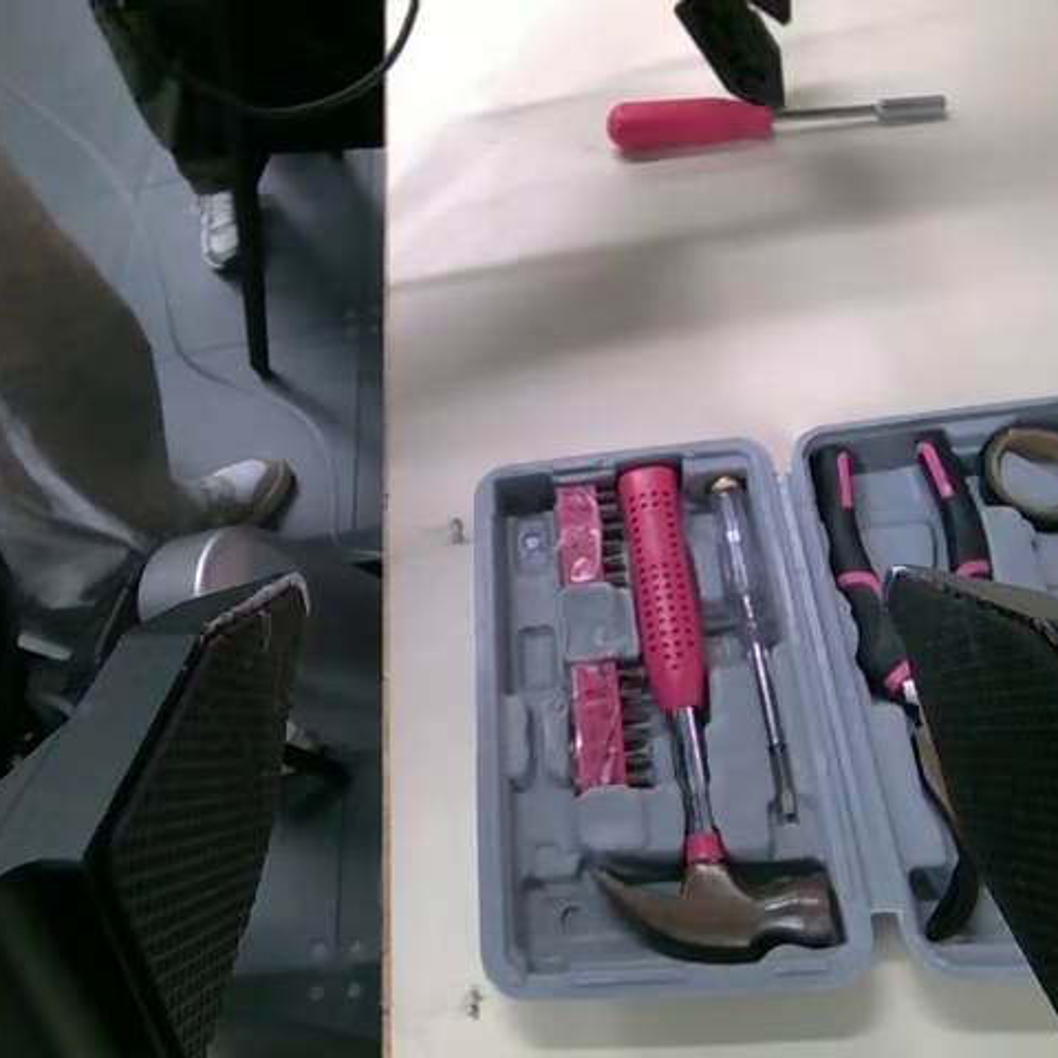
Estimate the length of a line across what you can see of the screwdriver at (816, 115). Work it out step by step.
Actual span ≈ 17.5 cm
Opposite edges: (609, 128), (945, 108)
Span in pixels = √((945 - 609)² + (128 - 108)²) = 337 px
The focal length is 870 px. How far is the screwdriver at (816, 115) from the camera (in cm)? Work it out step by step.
Distance = focal length × actual span / span in pixels = 870 × 17.5 / 337 = 45.2 cm
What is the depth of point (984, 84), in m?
0.45
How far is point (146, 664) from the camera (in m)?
0.07
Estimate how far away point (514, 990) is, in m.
0.26
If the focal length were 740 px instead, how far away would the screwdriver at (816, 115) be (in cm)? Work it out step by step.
Distance = focal length × actual span / span in pixels = 740 × 17.5 / 337 = 38.4 cm
